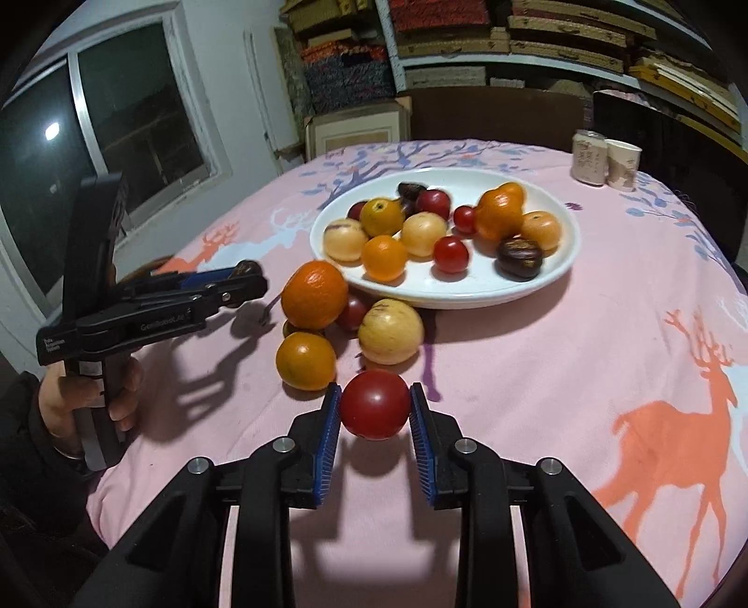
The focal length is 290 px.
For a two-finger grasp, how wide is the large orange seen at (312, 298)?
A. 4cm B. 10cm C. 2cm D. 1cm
A. 4cm
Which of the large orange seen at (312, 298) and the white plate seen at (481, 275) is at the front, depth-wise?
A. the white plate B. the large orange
B. the large orange
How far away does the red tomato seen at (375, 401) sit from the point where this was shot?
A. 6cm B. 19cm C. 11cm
C. 11cm
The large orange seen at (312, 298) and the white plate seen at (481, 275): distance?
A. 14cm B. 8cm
A. 14cm
